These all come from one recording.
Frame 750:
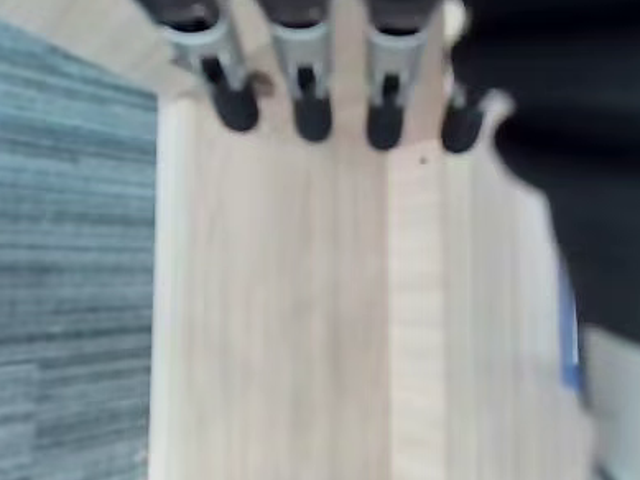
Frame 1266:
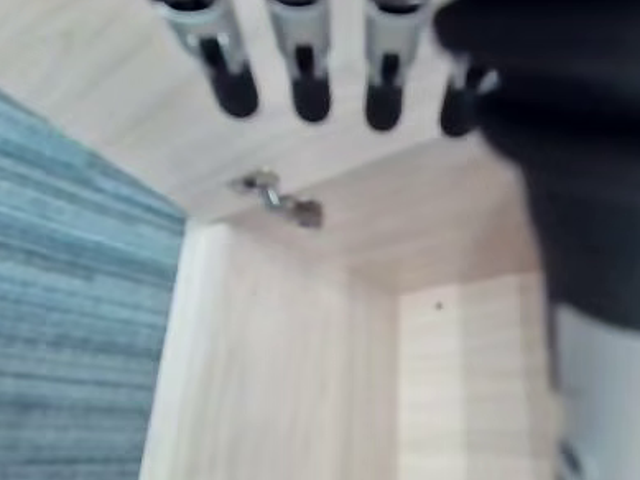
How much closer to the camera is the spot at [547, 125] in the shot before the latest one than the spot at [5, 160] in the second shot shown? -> 43.6 centimetres
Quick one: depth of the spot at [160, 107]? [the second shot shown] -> around 41.4 centimetres
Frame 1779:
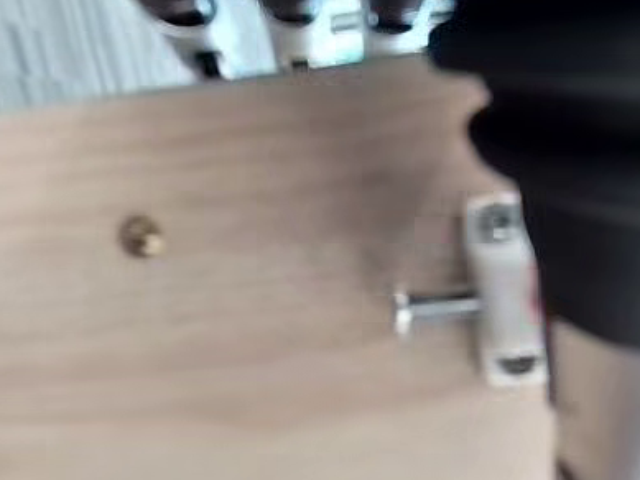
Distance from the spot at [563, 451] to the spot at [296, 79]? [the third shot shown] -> around 6.7 centimetres
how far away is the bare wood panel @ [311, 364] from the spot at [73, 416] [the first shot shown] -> around 28.4 centimetres
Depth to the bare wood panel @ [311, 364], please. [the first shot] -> around 70.1 centimetres
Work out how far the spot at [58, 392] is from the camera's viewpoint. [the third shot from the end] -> around 57.4 centimetres
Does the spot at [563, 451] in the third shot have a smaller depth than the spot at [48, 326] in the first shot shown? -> yes
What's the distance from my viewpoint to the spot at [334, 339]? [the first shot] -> around 72.8 centimetres
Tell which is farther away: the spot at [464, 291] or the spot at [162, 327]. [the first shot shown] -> the spot at [162, 327]
